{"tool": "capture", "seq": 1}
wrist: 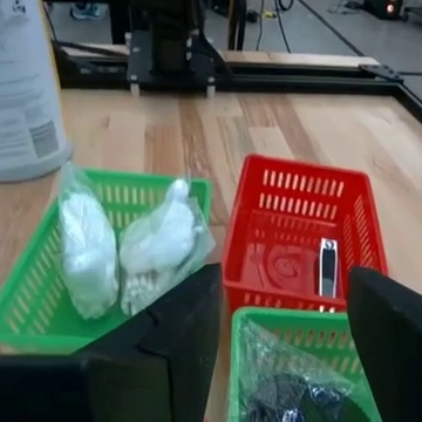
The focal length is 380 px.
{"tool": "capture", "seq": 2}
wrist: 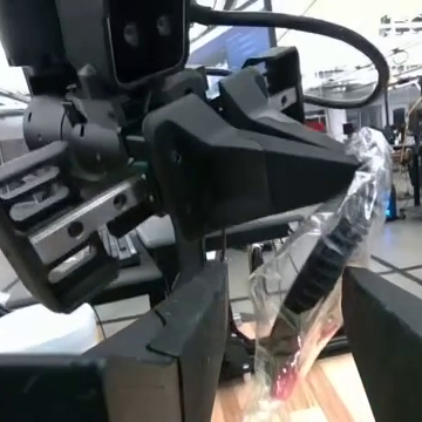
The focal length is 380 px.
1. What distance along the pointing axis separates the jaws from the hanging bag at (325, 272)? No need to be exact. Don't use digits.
Seven millimetres.
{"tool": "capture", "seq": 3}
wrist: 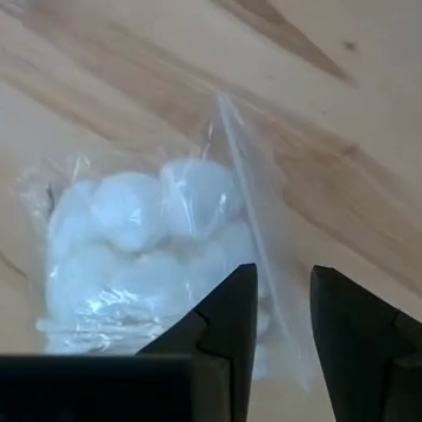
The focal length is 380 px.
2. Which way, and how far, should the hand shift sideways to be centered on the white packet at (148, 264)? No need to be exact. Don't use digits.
Left forty-six millimetres.
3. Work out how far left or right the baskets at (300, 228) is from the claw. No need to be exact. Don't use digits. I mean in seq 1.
Right thirty-nine millimetres.
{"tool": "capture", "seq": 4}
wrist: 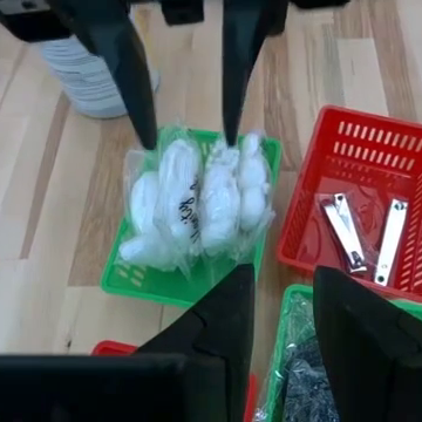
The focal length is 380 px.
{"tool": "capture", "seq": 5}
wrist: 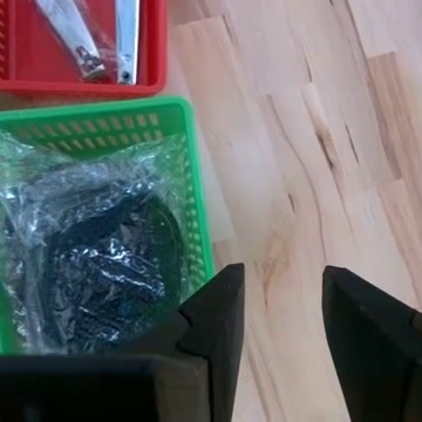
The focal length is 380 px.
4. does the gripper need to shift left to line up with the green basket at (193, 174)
Yes.
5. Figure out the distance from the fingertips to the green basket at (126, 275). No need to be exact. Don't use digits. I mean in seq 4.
Two hundred twenty-two millimetres.
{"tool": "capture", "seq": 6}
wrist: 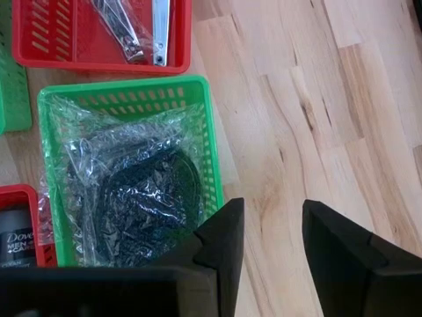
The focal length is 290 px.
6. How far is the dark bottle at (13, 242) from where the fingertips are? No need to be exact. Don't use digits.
Two hundred ten millimetres.
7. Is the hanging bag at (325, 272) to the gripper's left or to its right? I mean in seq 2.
Right.
